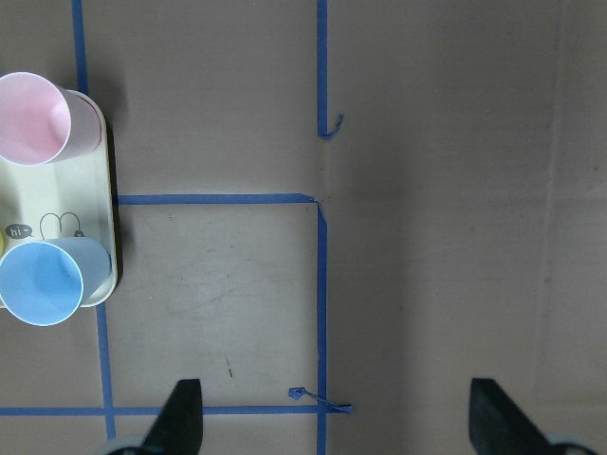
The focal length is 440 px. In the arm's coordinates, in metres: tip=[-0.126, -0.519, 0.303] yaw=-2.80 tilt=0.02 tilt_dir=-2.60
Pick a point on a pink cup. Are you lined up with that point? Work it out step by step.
Pink cup: at (49, 125)
Spot straight below the gripper: (314, 251)
Error right in the image ≈ -0.265 m
Error up in the image ≈ 0.138 m
Image right, in the arm's axes = (cos(yaw), sin(yaw)) = (cos(-2.80), sin(-2.80)) = (-0.942, -0.335)
Image up, in the arm's axes = (-sin(yaw), cos(yaw)) = (0.335, -0.942)
Move = error right × image right + error up × image up = -0.265 × (-0.942, -0.335) + 0.138 × (0.335, -0.942) = (0.296, -0.041) m
Target = tip + move = (-0.126, -0.519) + (0.296, -0.041) = (0.170, -0.560) m
Distance to move = √(0.296² + (-0.041)²) = 0.299 m
Lined up (within 0.02 m)? 0.299 ≥ 0.02, so no
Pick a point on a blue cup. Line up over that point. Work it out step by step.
Blue cup: at (49, 275)
Spot straight below the gripper: (314, 251)
Error right in the image ≈ -0.270 m
Error up in the image ≈ -0.013 m
Image right, in the arm's axes = (cos(yaw), sin(yaw)) = (cos(-2.80), sin(-2.80)) = (-0.942, -0.335)
Image up, in the arm's axes = (-sin(yaw), cos(yaw)) = (0.335, -0.942)
Move = error right × image right + error up × image up = -0.270 × (-0.942, -0.335) + (-0.013) × (0.335, -0.942) = (0.250, 0.103) m
Target = tip + move = (-0.126, -0.519) + (0.250, 0.103) = (0.124, -0.416) m
Distance to move = √(0.250² + 0.103²) = 0.270 m
Lined up before moving (within 0.02 m)? 0.270 ≥ 0.02, so no
